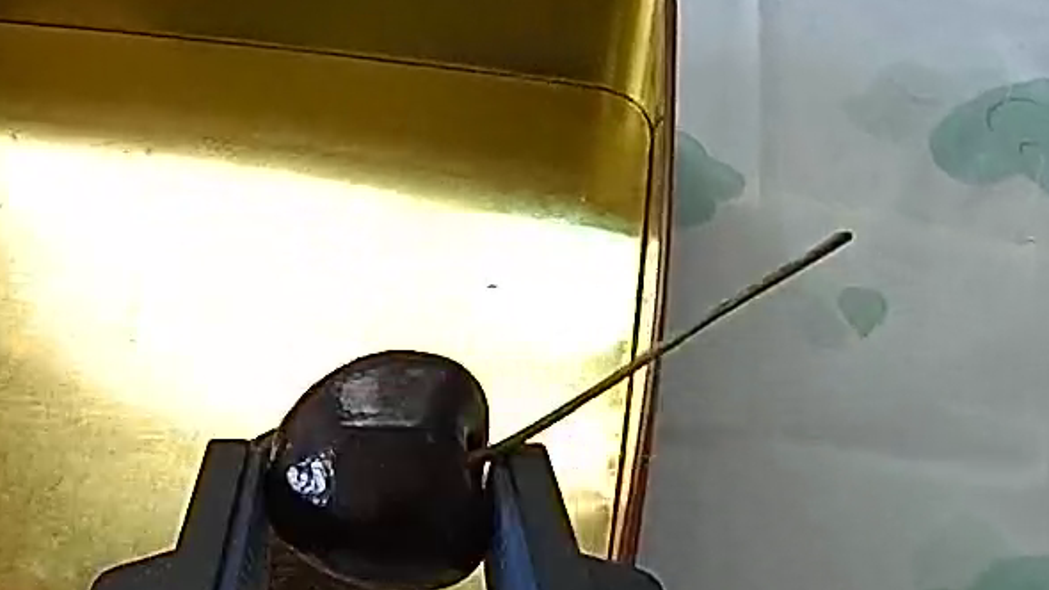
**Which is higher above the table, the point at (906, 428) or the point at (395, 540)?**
the point at (395, 540)

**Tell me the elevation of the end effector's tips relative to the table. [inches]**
roughly 2.6 inches

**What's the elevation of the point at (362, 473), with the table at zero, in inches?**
roughly 3.3 inches

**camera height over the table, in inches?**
roughly 7.3 inches

